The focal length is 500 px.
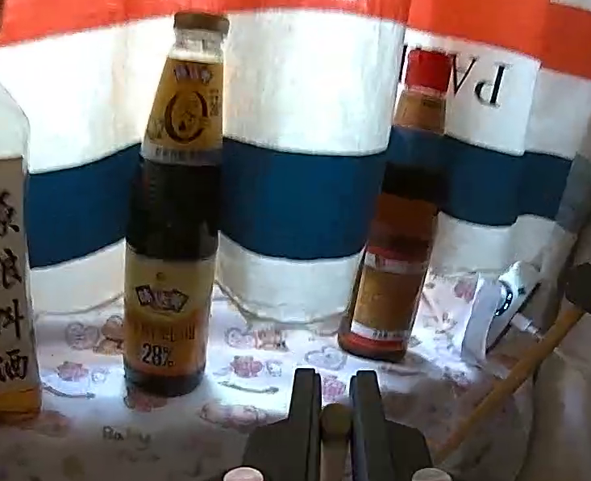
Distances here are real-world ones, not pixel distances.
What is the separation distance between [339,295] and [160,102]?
16.0 cm

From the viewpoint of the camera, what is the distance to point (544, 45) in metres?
0.36

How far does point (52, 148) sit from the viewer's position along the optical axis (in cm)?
26.1

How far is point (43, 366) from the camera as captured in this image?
1.029ft

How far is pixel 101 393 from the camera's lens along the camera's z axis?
30.2cm

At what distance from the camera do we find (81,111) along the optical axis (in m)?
0.26

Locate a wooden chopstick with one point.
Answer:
[333,468]

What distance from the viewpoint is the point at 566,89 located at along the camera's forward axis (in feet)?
1.21

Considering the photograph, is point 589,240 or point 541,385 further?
point 541,385

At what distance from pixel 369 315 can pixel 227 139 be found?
0.18 meters

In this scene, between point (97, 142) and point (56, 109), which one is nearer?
point (56, 109)

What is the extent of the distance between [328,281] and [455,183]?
14.7 centimetres

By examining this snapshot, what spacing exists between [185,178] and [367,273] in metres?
0.17

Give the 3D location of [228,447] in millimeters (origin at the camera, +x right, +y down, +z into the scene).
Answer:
(-46, 137, 308)

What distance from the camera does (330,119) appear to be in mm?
264

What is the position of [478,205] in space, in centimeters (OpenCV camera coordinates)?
(14.5, -2.9, 37.5)

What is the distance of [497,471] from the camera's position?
18.06 inches

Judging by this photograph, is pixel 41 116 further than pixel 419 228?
No
